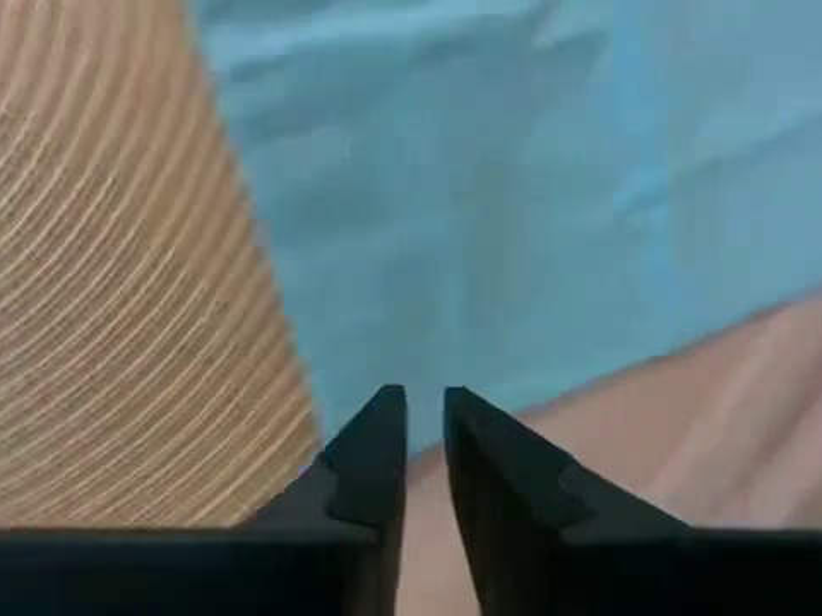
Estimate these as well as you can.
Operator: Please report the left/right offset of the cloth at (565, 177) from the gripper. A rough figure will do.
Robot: 0.05 meters to the right.
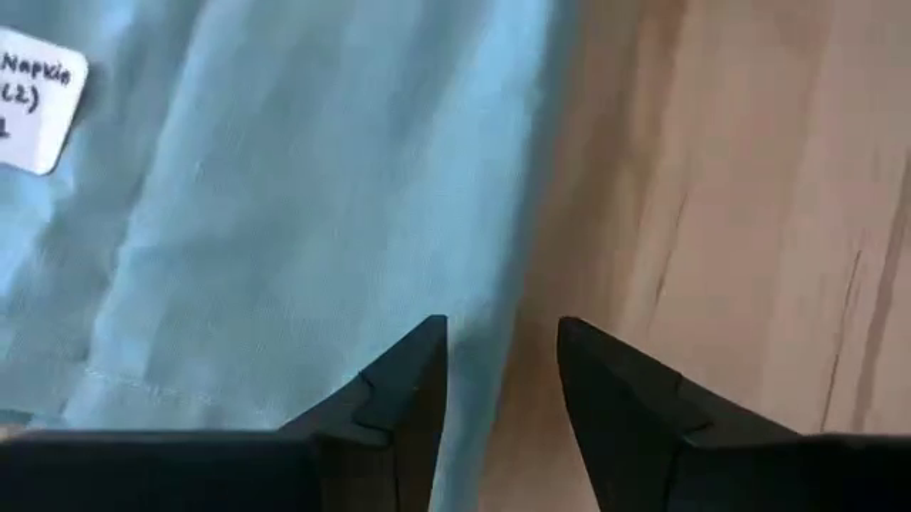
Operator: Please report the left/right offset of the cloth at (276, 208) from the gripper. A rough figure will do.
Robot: 0.06 meters to the left.
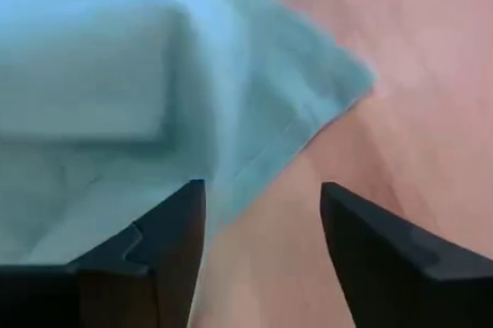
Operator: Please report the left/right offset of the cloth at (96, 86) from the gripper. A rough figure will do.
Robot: 0.08 meters to the left.
